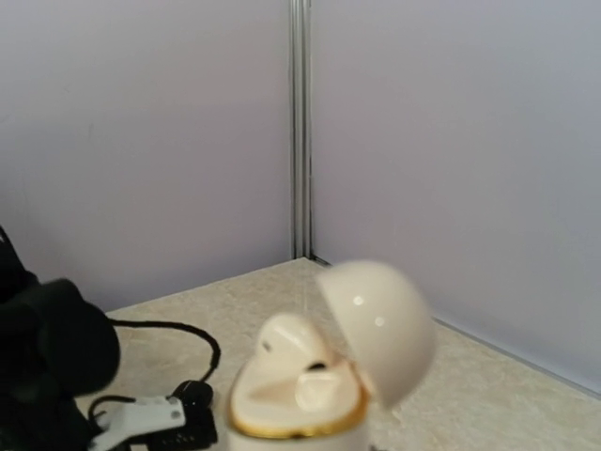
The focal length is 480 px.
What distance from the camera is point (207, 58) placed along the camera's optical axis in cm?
81.4

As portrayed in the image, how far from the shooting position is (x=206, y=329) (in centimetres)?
72.1

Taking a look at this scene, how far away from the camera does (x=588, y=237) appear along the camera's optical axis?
54.6cm

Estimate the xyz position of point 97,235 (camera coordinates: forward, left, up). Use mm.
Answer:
(779, 337, -16)

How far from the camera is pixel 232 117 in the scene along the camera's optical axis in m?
0.877

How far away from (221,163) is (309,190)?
206 mm

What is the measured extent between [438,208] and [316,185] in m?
0.309

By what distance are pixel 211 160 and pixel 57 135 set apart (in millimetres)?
281

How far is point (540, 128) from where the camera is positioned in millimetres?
573

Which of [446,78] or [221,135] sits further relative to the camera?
[221,135]

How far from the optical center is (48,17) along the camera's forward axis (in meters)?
0.640

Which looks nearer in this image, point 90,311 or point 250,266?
point 90,311

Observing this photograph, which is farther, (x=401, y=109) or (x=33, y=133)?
(x=401, y=109)

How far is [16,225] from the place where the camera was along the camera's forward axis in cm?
69.4

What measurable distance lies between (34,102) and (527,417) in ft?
2.631

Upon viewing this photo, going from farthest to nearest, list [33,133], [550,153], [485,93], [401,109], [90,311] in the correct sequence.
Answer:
1. [401,109]
2. [33,133]
3. [485,93]
4. [550,153]
5. [90,311]

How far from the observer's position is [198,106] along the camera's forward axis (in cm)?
83.0

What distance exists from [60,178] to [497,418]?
71.1 cm

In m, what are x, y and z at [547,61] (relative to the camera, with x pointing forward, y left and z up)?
(0.546, -0.318, 0.207)

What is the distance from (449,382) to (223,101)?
606mm

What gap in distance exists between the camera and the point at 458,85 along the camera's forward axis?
662mm

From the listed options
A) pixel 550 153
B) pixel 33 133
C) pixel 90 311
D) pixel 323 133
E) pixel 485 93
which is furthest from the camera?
pixel 323 133

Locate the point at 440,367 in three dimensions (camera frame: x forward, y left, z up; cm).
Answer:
(61.5, -19.5, -19.0)
